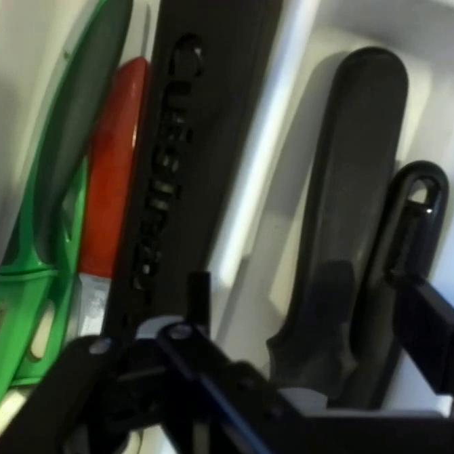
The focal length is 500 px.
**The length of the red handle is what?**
Approximately 0.083 meters.

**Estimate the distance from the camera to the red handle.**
Approximately 0.195 meters.

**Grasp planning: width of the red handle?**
Approximately 0.017 meters.

